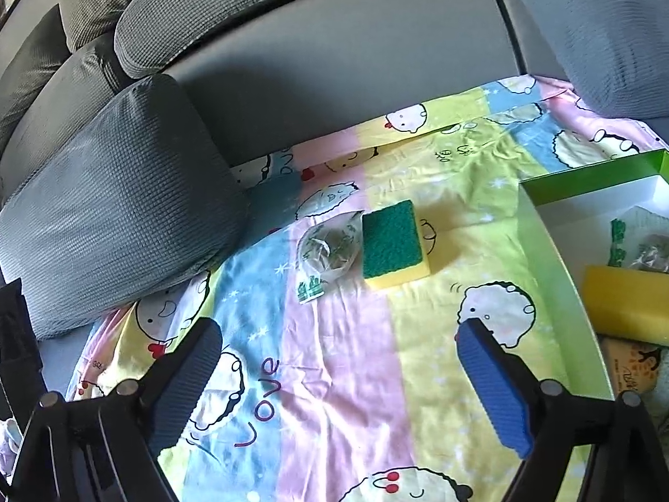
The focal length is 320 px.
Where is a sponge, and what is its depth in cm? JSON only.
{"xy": [395, 258], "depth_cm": 30.4}
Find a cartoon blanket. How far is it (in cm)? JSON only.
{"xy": [338, 440], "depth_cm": 22.2}
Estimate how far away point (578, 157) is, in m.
0.329
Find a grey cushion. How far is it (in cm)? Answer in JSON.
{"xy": [183, 15], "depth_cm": 39.9}
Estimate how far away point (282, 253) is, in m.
0.432
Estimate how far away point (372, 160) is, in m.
0.543
